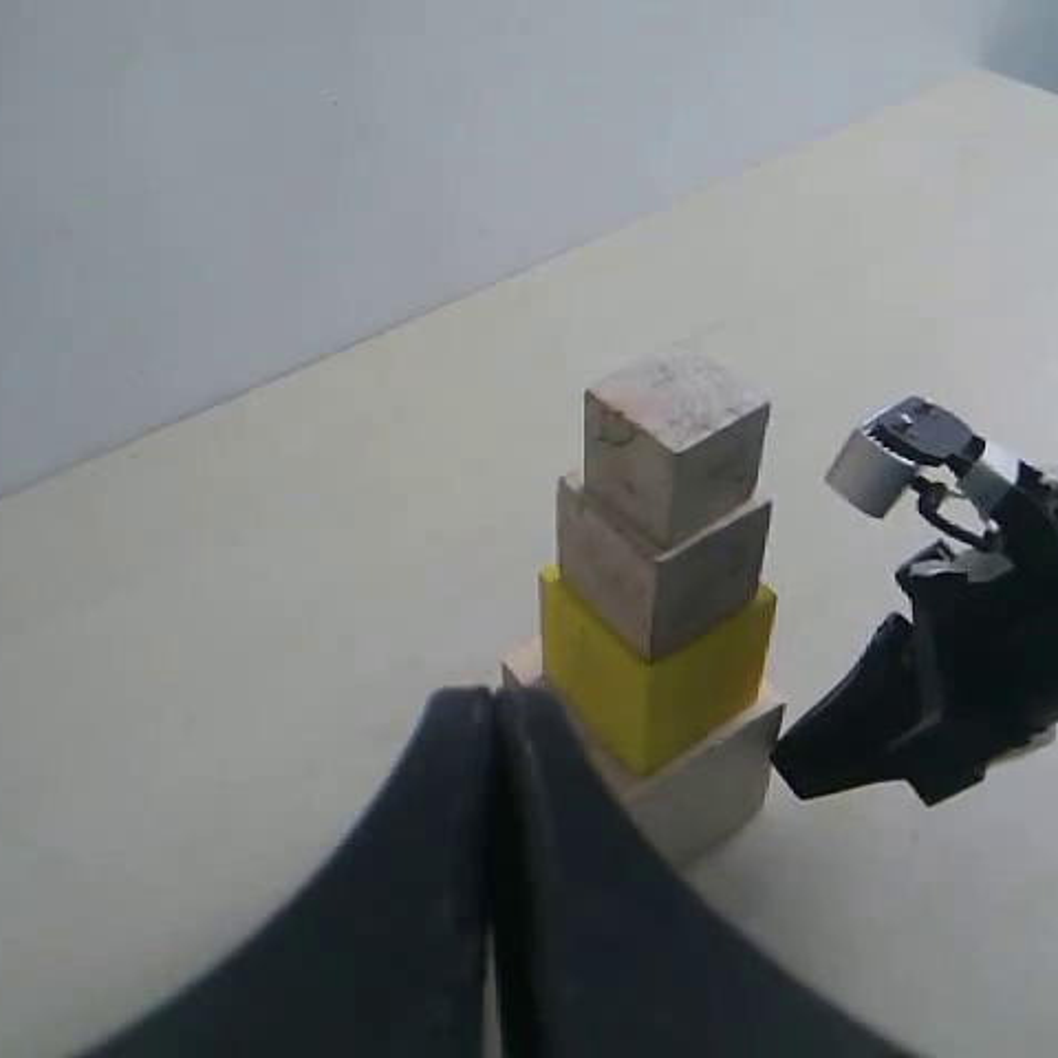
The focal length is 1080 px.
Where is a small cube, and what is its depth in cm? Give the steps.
Location: (675, 428)
Opposite edges: (600, 382), (746, 499)
Size in pixels = sqrt((746 - 600)**2 + (499 - 382)**2) = 187 px
True size ~ 5.8 cm
Depth = focal length * true size / size in pixels = 1080 * 5.8 / 187 = 33.5 cm
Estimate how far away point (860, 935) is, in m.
0.429
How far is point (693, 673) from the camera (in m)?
0.371
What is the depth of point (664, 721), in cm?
38.0
